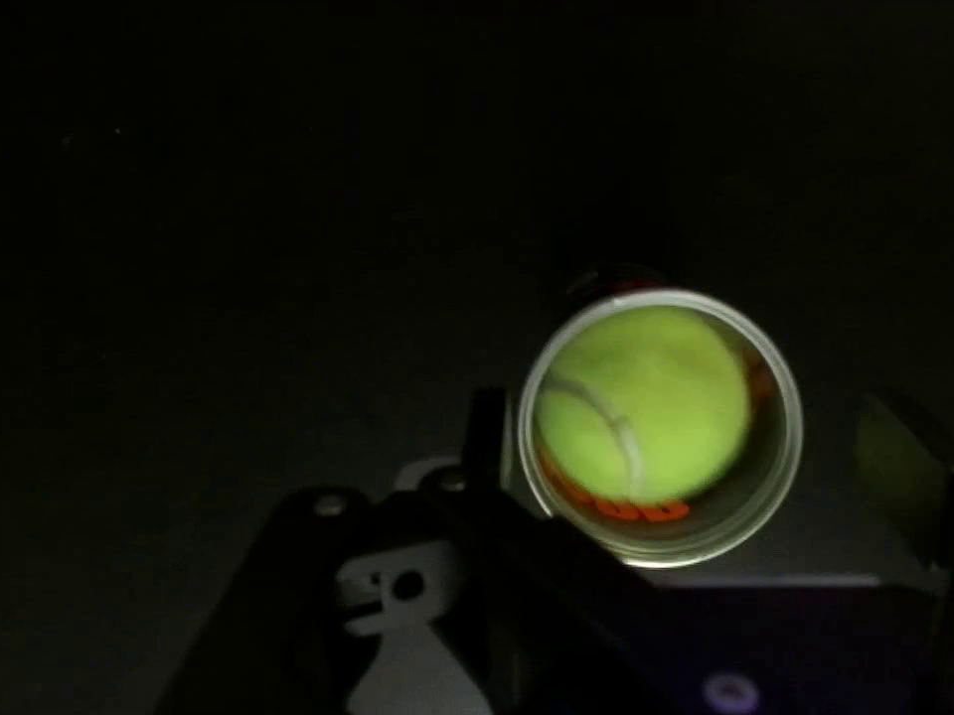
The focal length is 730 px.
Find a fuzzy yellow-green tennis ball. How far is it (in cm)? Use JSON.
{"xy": [641, 410], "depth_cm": 20.1}
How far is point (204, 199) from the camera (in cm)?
40.7
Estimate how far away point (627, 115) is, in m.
0.393
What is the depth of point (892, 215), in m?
0.397
